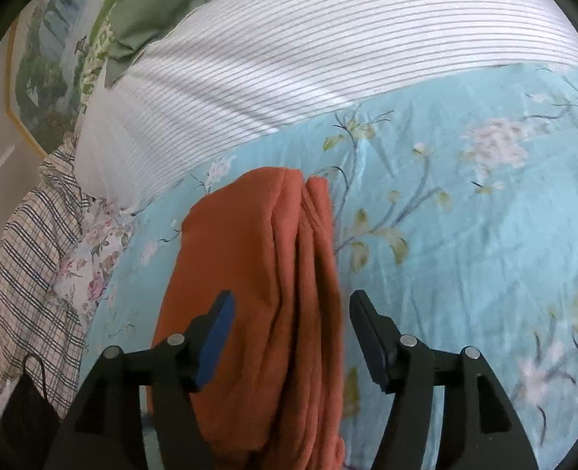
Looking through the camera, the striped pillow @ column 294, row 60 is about 24.9 centimetres away.
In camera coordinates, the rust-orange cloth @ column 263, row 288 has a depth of 13.4 centimetres.
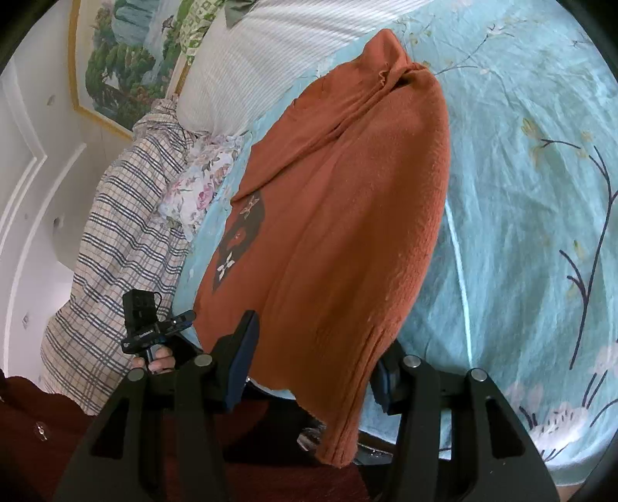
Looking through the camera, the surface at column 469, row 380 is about 6.1 centimetres away.
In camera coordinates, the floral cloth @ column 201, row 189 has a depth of 78.3 centimetres.
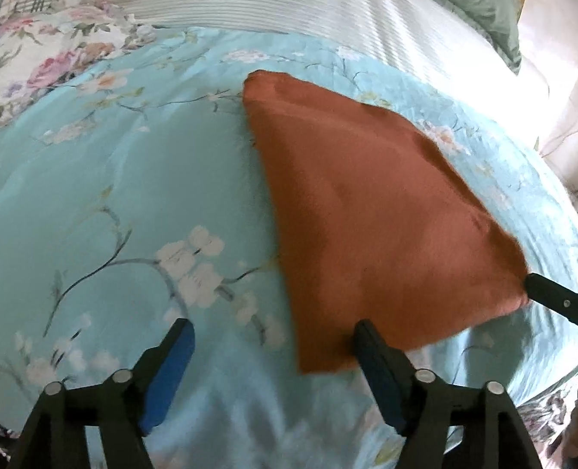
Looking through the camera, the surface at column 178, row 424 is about 10.2 centimetres away.
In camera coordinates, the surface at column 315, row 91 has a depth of 28.9 centimetres.
